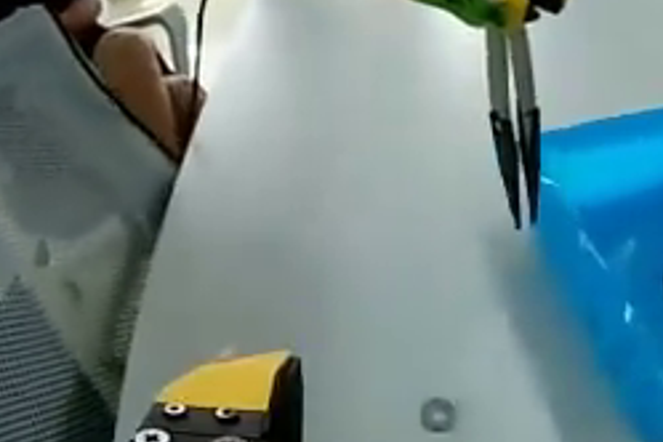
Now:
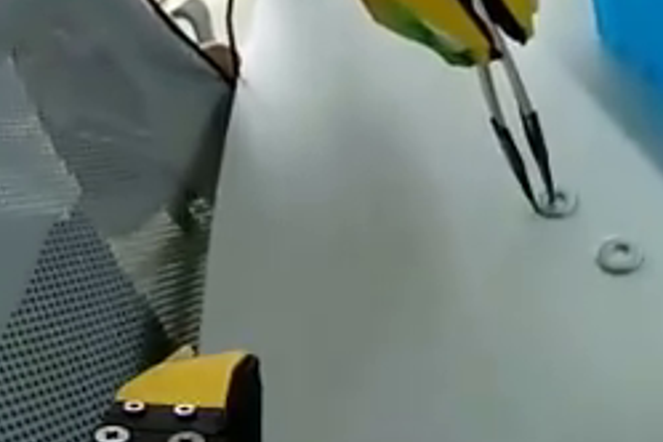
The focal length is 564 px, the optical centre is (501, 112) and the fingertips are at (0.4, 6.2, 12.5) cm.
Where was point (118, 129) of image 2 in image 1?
[56, 208]
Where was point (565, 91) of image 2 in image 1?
[475, 273]
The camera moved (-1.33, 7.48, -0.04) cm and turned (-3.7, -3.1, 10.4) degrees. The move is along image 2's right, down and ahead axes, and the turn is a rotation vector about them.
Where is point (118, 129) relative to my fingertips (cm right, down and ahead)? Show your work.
In image 1: (56, 208)
Lens distortion: too large to triangulate
Estimated depth: about 26.6 cm
Right of the camera: about -21.7 cm
Down from the camera: about 1.0 cm
Offset = (right, down, depth) - fingertips = (-21.7, 1.0, 26.6) - (0.4, 6.2, 12.5) = (-22.1, -5.2, 14.1) cm
Between the fingers? no
